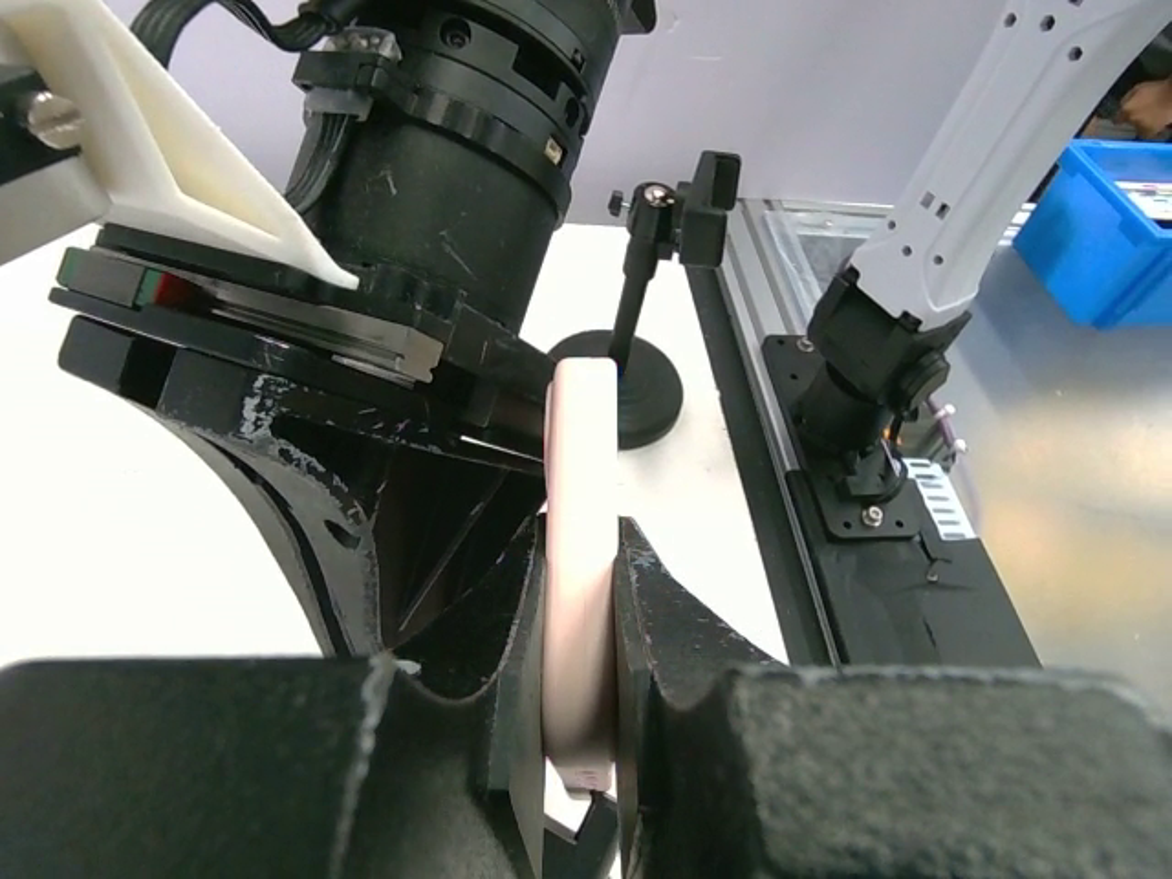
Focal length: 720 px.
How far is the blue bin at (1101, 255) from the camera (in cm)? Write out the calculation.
Physical size ≈ 18.0 cm
Opposite edges: (1093, 141), (1093, 325)
Size in the image = 325 - 141 = 184 px
Distance from the camera = focal length * physical size / size in the image = 720 * 18.0 / 184 = 70.4 cm
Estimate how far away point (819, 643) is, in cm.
46.0
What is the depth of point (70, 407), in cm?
48.3
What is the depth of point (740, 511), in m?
0.511
